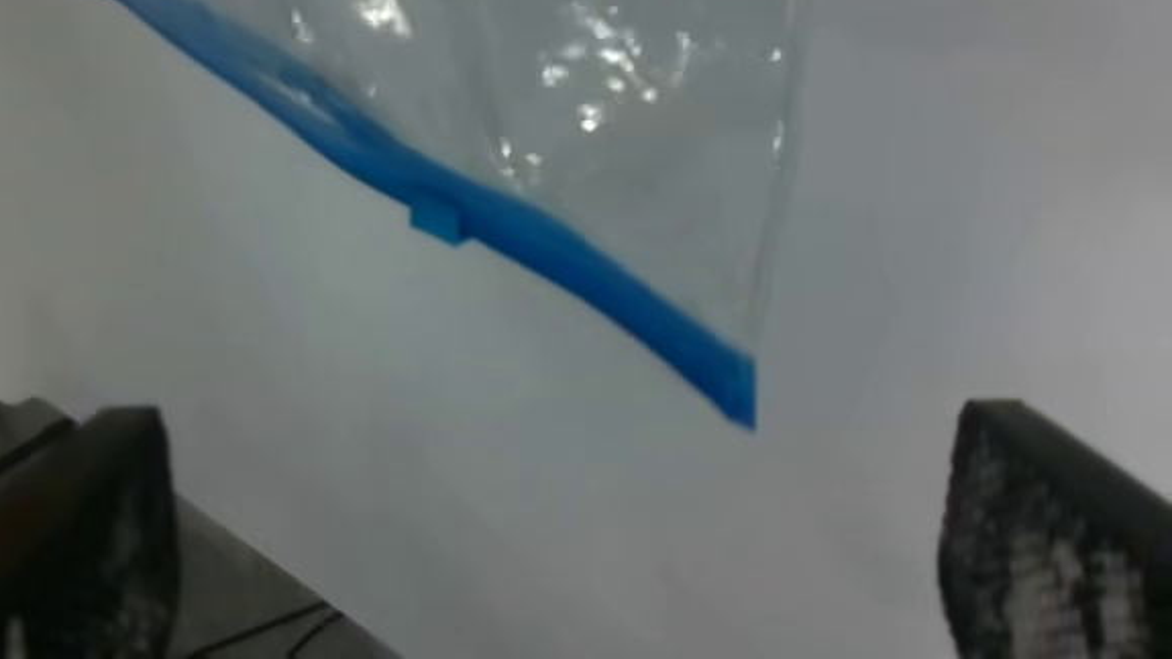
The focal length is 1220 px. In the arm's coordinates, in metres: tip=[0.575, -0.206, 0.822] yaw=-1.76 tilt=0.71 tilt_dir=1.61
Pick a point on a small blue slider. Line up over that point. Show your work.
Small blue slider: pixel (441, 219)
Where the gripper would land: (979, 109)
Offset right in the image ~ -0.057 m
Offset up in the image ~ -0.013 m
Image right, in the arm's axes = (cos(yaw), sin(yaw)) = (cos(-1.76), sin(-1.76)) = (-0.188, -0.982)
Image up, in the arm's axes = (-sin(yaw), cos(yaw)) = (0.982, -0.188)
Move = offset right * image right + offset up * image up = -0.057 * (-0.188, -0.982) + (-0.013) * (0.982, -0.188) = (-0.002, 0.058) m
Goal = tip + move = (0.575, -0.206) + (-0.002, 0.058) = (0.573, -0.148) m
Length of the move = sqrt((-0.002)**2 + 0.058**2) = 0.058 m
Lined up to begin with (within 0.02 m)? 0.058 >= 0.02, so no
